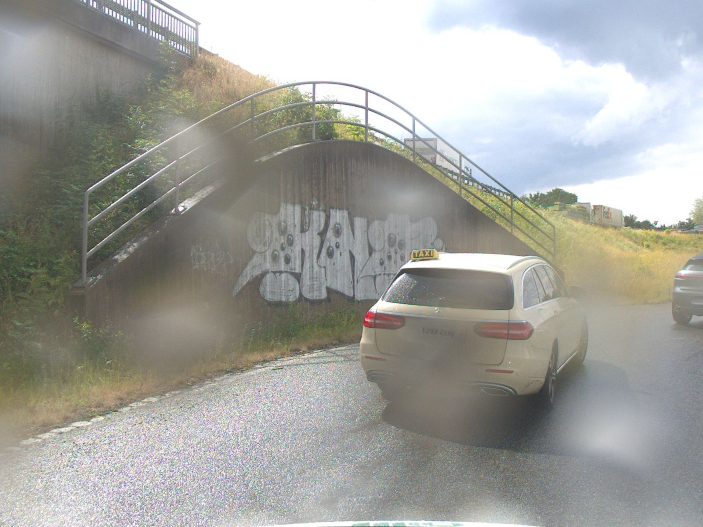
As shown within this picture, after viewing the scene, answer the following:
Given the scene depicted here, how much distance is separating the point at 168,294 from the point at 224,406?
4419 millimetres

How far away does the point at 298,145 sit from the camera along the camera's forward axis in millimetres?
14702

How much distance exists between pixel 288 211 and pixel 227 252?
1.87m

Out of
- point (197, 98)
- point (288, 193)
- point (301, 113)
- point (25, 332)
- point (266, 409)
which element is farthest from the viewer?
point (197, 98)

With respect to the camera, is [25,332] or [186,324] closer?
[25,332]

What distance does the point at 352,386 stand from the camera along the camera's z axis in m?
8.03

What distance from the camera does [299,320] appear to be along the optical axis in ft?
42.9

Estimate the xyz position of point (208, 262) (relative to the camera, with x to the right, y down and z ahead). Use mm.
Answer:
(-2368, -14, 11830)

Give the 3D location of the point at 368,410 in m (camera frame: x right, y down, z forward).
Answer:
(0.16, 1.30, 6.56)

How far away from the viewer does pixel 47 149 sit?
14.7m

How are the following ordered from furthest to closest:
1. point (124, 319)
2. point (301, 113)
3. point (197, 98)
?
point (197, 98), point (301, 113), point (124, 319)

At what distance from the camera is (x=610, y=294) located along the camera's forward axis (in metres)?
23.3

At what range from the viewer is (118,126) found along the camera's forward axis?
621 inches

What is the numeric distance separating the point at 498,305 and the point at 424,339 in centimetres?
74

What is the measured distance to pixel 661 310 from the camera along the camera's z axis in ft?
56.2

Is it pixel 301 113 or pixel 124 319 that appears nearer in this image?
pixel 124 319

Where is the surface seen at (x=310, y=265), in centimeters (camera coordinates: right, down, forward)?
(-82, 3, 1424)

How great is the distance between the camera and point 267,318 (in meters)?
12.6

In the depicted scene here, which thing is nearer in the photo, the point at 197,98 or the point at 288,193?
the point at 288,193

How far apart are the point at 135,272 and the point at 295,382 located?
3579mm

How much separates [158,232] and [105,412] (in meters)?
4.72

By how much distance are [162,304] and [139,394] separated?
3.63 meters

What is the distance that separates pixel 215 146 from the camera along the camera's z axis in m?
14.2
